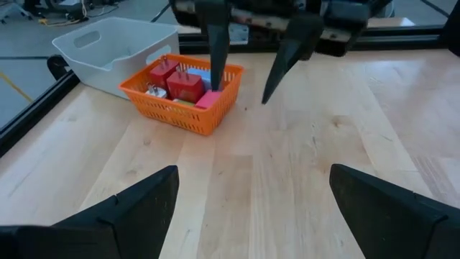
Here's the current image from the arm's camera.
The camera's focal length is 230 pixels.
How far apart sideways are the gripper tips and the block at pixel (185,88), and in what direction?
Left: 7.5 cm
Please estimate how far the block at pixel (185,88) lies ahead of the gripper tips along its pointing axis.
22.8 cm
